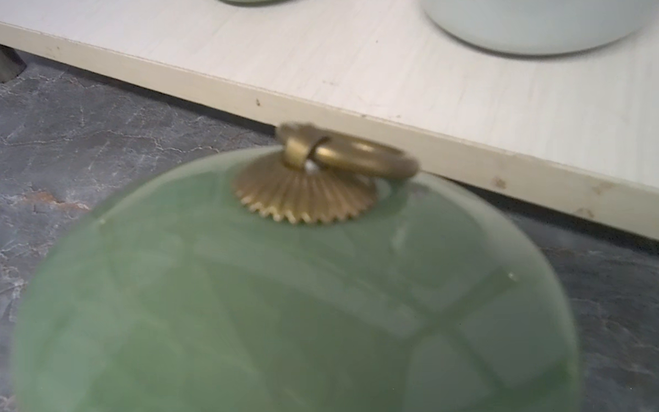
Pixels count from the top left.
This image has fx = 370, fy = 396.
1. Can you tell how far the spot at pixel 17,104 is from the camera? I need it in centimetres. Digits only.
25.1
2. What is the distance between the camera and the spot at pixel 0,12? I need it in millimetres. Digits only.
190
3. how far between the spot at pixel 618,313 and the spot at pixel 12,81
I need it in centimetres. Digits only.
39.9
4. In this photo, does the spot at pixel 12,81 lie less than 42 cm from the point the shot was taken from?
yes
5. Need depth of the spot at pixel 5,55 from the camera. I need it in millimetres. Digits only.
259
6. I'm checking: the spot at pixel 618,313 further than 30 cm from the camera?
no
